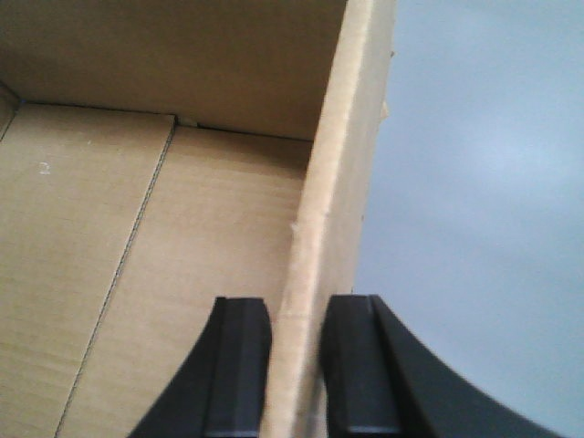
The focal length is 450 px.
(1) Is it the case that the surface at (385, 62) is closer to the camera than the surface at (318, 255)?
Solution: No
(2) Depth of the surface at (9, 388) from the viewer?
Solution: 28.4 cm
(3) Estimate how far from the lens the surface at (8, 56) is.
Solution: 31.0 cm
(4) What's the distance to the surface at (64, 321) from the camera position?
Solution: 30.3 cm
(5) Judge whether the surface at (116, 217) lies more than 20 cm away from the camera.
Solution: Yes
